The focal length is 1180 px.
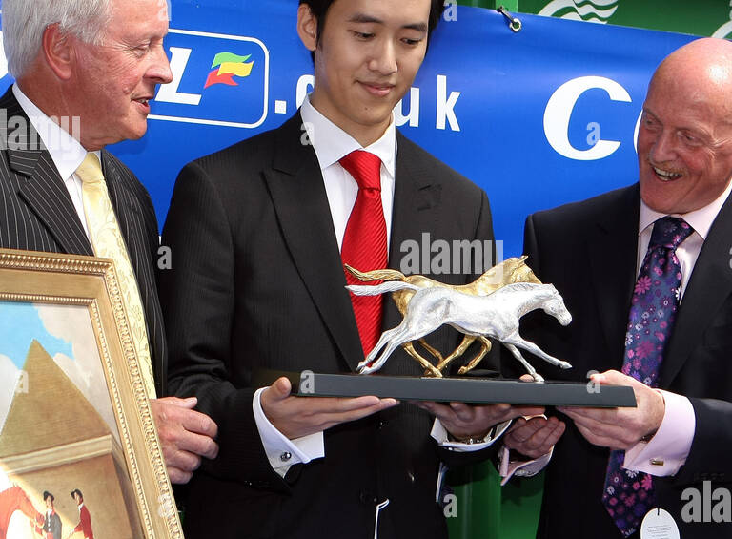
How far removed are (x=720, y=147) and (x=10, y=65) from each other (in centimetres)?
140

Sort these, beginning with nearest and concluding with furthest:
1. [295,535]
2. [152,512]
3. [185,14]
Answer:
[152,512], [295,535], [185,14]

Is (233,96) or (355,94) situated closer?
(355,94)

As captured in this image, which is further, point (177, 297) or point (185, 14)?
point (185, 14)

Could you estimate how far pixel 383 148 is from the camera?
2467 millimetres

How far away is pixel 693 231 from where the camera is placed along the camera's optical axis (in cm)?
247

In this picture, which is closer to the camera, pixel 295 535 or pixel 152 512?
pixel 152 512

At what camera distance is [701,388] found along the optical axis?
234 cm

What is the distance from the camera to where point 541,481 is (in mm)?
3656

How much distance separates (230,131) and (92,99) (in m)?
1.13

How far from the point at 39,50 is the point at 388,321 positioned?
796mm

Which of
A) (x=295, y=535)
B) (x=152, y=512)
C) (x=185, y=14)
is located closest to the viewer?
(x=152, y=512)

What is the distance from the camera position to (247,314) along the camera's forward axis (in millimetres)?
2273

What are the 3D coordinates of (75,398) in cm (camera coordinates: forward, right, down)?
(161, -39, 17)

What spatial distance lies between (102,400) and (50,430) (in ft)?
0.33

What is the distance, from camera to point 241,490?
88.7 inches

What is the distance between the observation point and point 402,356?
2.35 metres

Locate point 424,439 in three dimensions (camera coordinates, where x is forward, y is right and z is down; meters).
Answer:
(2.35, 0.12, 0.34)

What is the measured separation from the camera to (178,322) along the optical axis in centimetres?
224

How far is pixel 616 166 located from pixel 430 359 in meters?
1.47

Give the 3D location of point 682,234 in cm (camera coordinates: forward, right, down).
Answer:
(246, 67, -7)

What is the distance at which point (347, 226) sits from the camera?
235 centimetres

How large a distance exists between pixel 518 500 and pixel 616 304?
1.39m
